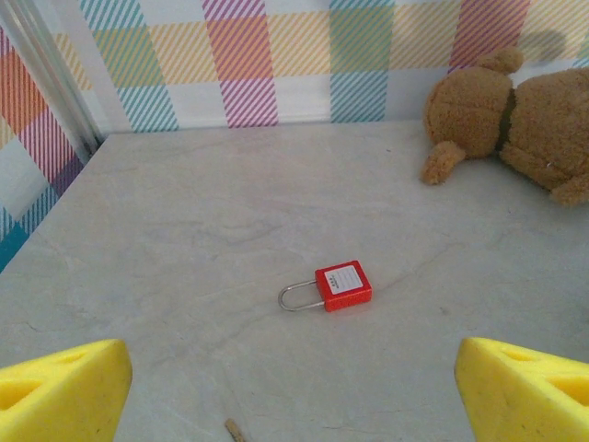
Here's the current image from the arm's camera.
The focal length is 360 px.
Q1. If the red padlock were nudged slightly rightward in the image, would it get farther sideways from the brown teddy bear?
A1. no

Q2. If the red padlock shifted slightly right in the frame, would the horizontal distance between the red padlock and the brown teddy bear shrink?
A2. yes

